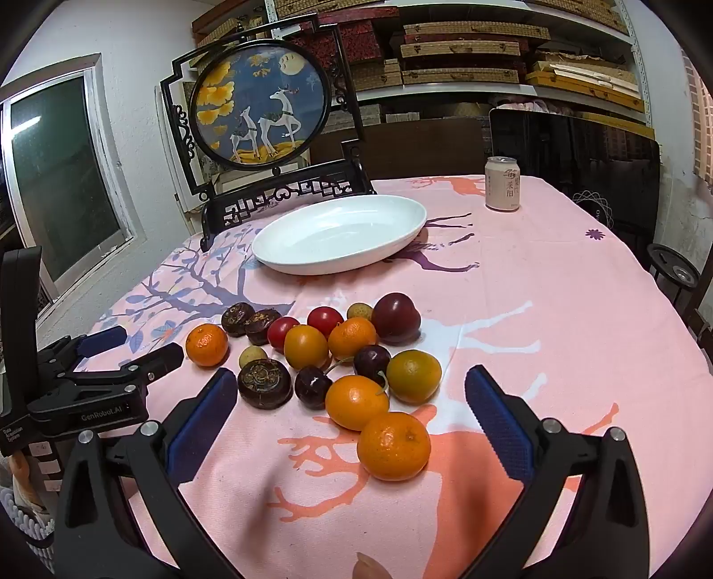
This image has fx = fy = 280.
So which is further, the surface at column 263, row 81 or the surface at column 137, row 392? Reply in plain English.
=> That would be the surface at column 263, row 81.
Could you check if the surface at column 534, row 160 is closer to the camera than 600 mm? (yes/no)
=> no
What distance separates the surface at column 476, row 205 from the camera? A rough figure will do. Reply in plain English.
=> 448 mm or so.
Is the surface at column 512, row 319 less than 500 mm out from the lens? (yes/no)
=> yes
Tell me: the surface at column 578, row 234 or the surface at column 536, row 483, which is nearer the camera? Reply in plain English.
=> Should be the surface at column 536, row 483.
